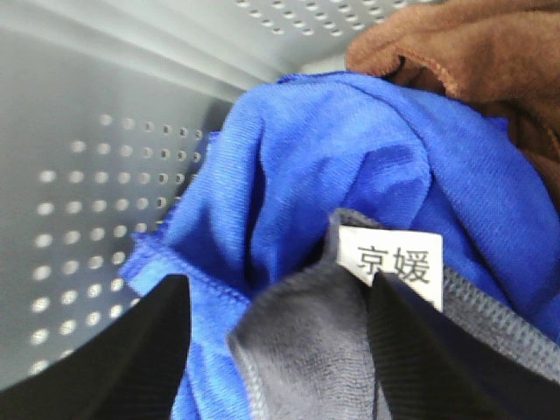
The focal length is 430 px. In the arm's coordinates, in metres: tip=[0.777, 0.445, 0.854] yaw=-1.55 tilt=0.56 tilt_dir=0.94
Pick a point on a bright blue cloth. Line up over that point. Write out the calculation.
Bright blue cloth: pixel (351, 166)
Where the gripper would land: (295, 293)
Offset right in the image ≈ 0.007 m
Offset up in the image ≈ 0.040 m
Image right, in the arm's axes = (cos(yaw), sin(yaw)) = (cos(-1.55), sin(-1.55)) = (0.021, -1.000)
Image up, in the arm's axes = (-sin(yaw), cos(yaw)) = (1.000, 0.021)
Move = offset right * image right + offset up * image up = 0.007 * (0.021, -1.000) + 0.040 * (1.000, 0.021) = (0.040, -0.006) m
Goal = tip + move = (0.777, 0.445) + (0.040, -0.006) = (0.817, 0.439) m
Distance to move = sqrt(0.040^2 + (-0.006)^2) = 0.040 m
Lined up before the move (within 0.02 m)? 0.040 >= 0.02, so no
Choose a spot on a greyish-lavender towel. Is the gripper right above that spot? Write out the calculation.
Greyish-lavender towel: pixel (302, 346)
Where the gripper would land: (295, 293)
Offset right in the image ≈ 0.000 m
Offset up in the image ≈ -0.018 m
Image right, in the arm's axes = (cos(yaw), sin(yaw)) = (cos(-1.55), sin(-1.55)) = (0.021, -1.000)
Image up, in the arm's axes = (-sin(yaw), cos(yaw)) = (1.000, 0.021)
Move = offset right * image right + offset up * image up = 0.000 * (0.021, -1.000) + (-0.018) * (1.000, 0.021) = (-0.018, 0.000) m
Goal = tip + move = (0.777, 0.445) + (-0.018, 0.000) = (0.759, 0.445) m
Distance to move = sqrt((-0.018)^2 + 0.000^2) = 0.018 m
Lined up (within 0.02 m)? 0.018 < 0.02, so yes
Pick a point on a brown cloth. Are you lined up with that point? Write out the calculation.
Brown cloth: pixel (472, 52)
Where the gripper would land: (295, 293)
Offset right in the image ≈ 0.045 m
Offset up in the image ≈ 0.085 m
Image right, in the arm's axes = (cos(yaw), sin(yaw)) = (cos(-1.55), sin(-1.55)) = (0.021, -1.000)
Image up, in the arm's axes = (-sin(yaw), cos(yaw)) = (1.000, 0.021)
Move = offset right * image right + offset up * image up = 0.045 * (0.021, -1.000) + 0.085 * (1.000, 0.021) = (0.086, -0.043) m
Goal = tip + move = (0.777, 0.445) + (0.086, -0.043) = (0.863, 0.402) m
Distance to move = sqrt(0.086^2 + (-0.043)^2) = 0.096 m
Lined up (within 0.02 m)? 0.096 >= 0.02, so no
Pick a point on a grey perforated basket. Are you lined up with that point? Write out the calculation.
Grey perforated basket: pixel (79, 132)
Where the gripper would land: (295, 293)
Offset right in the image ≈ -0.073 m
Offset up in the image ≈ 0.050 m
Image right, in the arm's axes = (cos(yaw), sin(yaw)) = (cos(-1.55), sin(-1.55)) = (0.021, -1.000)
Image up, in the arm's axes = (-sin(yaw), cos(yaw)) = (1.000, 0.021)
Move = offset right * image right + offset up * image up = -0.073 * (0.021, -1.000) + 0.050 * (1.000, 0.021) = (0.048, 0.074) m
Goal = tip + move = (0.777, 0.445) + (0.048, 0.074) = (0.825, 0.519) m
Distance to move = sqrt(0.048^2 + 0.074^2) = 0.088 m
Lined up (within 0.02 m)? 0.088 >= 0.02, so no
